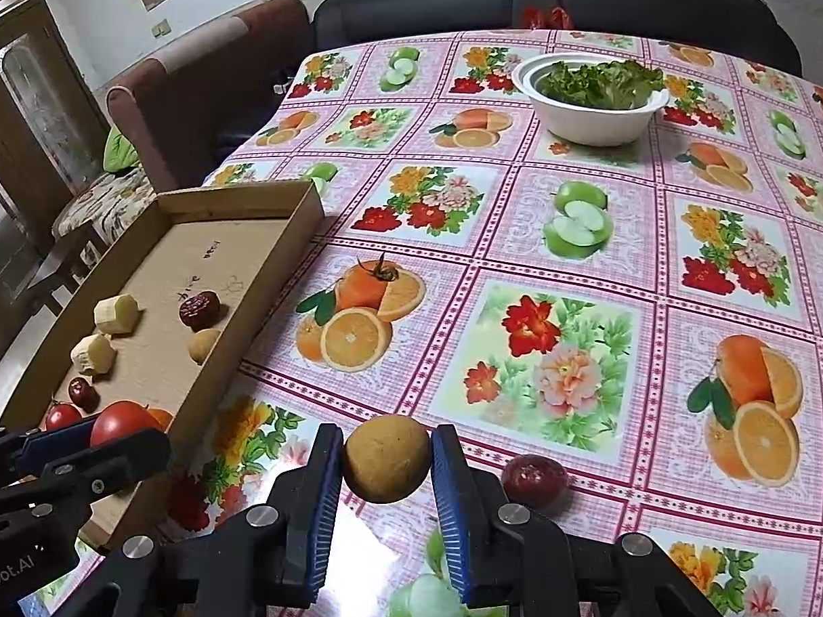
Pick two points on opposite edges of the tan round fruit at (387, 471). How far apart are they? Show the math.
Physical span ≈ 2.5 cm
Opposite edges: (387, 414), (387, 504)
Span in the image = 504 - 414 = 90 px
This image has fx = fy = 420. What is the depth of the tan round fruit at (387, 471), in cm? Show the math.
Depth = focal length × physical span / span in the image = 420 × 2.5 / 90 = 11.7 cm
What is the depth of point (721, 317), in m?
0.190
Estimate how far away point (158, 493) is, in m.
0.191
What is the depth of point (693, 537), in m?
0.130
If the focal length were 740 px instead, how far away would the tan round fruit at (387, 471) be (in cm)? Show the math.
Depth = focal length × physical span / span in the image = 740 × 2.5 / 90 = 20.6 cm
